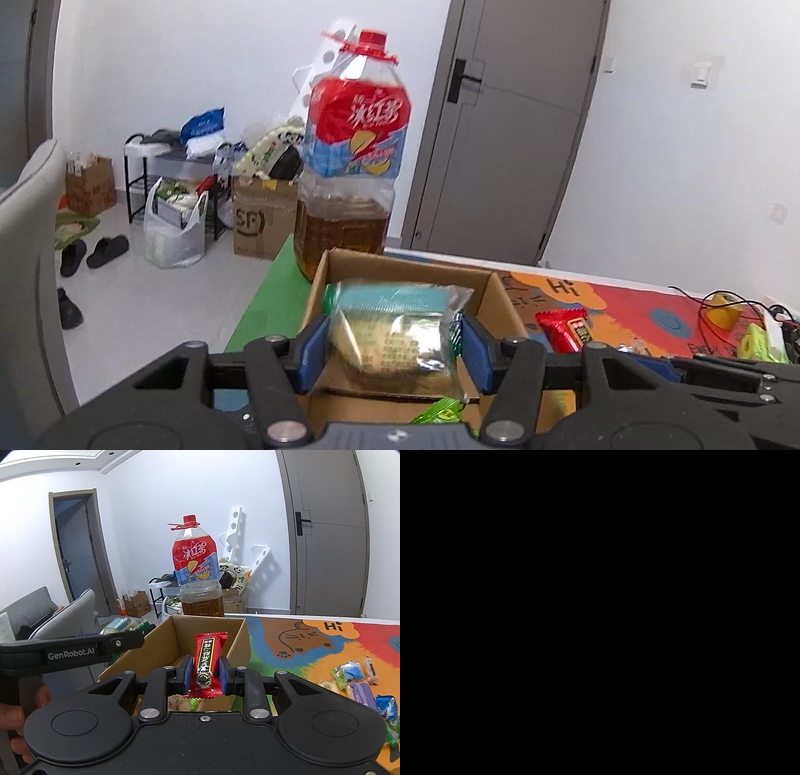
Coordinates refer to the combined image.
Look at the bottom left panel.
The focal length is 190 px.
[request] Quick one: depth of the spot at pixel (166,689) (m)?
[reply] 0.08 m.
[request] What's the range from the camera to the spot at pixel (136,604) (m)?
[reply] 2.47 m.
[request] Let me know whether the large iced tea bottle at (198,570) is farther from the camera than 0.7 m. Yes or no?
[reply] No.
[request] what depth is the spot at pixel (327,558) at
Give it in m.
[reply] 1.48 m.
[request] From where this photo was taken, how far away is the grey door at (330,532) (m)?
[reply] 1.36 m.
